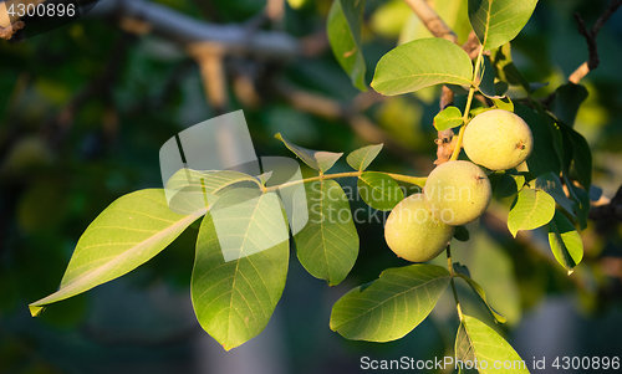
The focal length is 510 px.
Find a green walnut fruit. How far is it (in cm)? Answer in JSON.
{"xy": [416, 230], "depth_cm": 32.4}
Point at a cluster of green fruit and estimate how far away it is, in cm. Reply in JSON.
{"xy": [458, 187], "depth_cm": 30.0}
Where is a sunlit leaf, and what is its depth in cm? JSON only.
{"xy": [120, 242], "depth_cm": 32.7}
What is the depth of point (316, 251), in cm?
33.1
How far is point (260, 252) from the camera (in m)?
0.320
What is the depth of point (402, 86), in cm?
32.7
